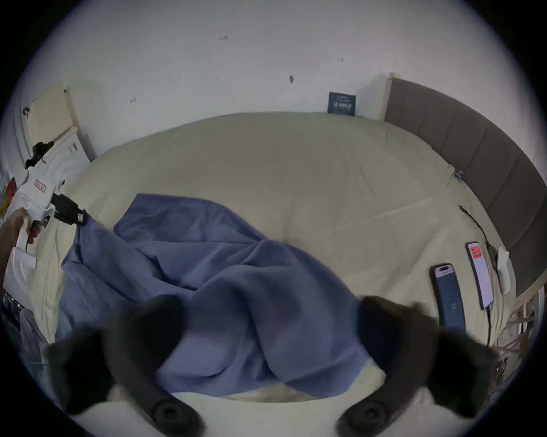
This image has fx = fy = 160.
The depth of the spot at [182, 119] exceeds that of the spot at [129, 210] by 50.8 centimetres.
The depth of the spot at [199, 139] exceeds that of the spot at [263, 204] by 22.6 centimetres.
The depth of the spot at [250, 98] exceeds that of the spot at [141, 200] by 45.9 centimetres.
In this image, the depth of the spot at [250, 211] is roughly 26.4 centimetres.
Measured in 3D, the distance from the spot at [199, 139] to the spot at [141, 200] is 32.9 centimetres.
